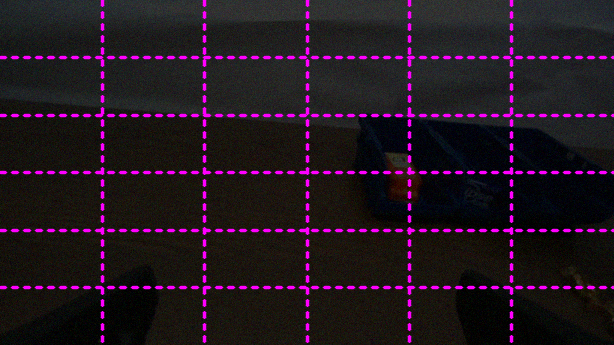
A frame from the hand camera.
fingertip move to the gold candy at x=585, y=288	Right: 0.282 m, then down: 0.173 m, then forward: 0.178 m
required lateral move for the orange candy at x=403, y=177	Right
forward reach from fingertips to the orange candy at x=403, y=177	0.296 m
